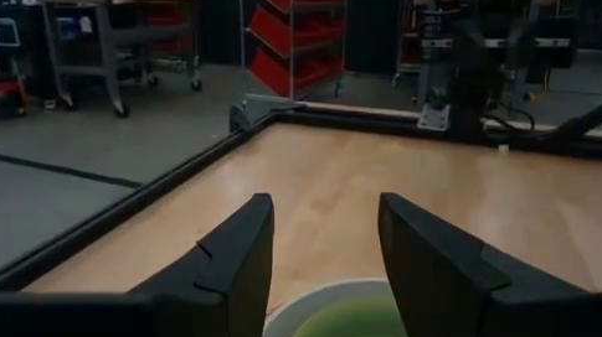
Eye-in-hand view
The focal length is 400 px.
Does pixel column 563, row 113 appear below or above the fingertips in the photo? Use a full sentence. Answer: Pixel column 563, row 113 appears above the fingertips in the photo.
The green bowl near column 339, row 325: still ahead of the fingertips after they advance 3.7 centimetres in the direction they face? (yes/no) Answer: Yes
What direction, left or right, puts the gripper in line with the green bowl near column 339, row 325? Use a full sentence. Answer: Relative to the gripper, the green bowl near column 339, row 325 is on the right.
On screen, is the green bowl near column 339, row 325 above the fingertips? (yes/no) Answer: No.
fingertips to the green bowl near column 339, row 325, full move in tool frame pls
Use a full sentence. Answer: In the gripper's own frame, the offset from the fingertips to the green bowl near column 339, row 325 is 1.6 centimetres to the right, 12.7 centimetres down and 8.9 centimetres forward.
